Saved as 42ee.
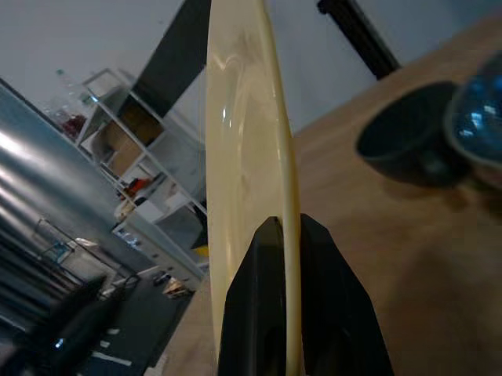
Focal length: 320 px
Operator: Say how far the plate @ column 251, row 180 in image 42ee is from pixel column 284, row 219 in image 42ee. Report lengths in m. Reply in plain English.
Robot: The Euclidean distance from the plate @ column 251, row 180 in image 42ee to pixel column 284, row 219 in image 42ee measures 0.092 m.
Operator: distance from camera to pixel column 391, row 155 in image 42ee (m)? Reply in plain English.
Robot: In camera coordinates, pixel column 391, row 155 in image 42ee has a depth of 0.247 m.
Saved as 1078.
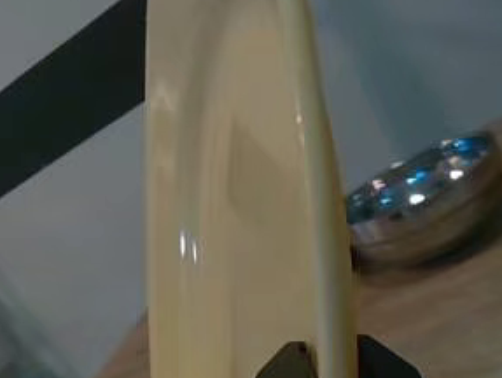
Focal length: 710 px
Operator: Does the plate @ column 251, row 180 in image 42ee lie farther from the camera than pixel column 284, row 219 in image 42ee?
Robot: Yes.
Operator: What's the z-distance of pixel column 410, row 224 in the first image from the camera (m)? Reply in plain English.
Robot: The camera is separated from pixel column 410, row 224 in the first image by 0.262 m.
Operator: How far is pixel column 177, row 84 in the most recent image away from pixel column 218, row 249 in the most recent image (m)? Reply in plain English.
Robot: In the real scene, pixel column 177, row 84 in the most recent image and pixel column 218, row 249 in the most recent image are separated by 0.046 m, point to point.
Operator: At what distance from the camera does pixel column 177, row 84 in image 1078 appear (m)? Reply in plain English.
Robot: The camera's distance to pixel column 177, row 84 in image 1078 comes out to 0.196 m.
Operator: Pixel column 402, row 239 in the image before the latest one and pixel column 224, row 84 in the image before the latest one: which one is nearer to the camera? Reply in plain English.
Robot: Between pixel column 402, row 239 in the image before the latest one and pixel column 224, row 84 in the image before the latest one, the one more in the foreground is pixel column 224, row 84 in the image before the latest one.
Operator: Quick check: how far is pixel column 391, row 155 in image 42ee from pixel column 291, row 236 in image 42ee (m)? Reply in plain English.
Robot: The actual distance between pixel column 391, row 155 in image 42ee and pixel column 291, row 236 in image 42ee is close to 0.205 m.
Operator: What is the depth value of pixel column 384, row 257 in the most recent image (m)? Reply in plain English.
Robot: The distance from the camera to pixel column 384, row 257 in the most recent image is 0.613 m.
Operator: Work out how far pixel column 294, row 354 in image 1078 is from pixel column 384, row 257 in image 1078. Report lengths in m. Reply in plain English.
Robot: The Euclidean distance from pixel column 294, row 354 in image 1078 to pixel column 384, row 257 in image 1078 measures 0.534 m.
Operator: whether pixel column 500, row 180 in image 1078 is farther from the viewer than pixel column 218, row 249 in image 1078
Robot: Yes.
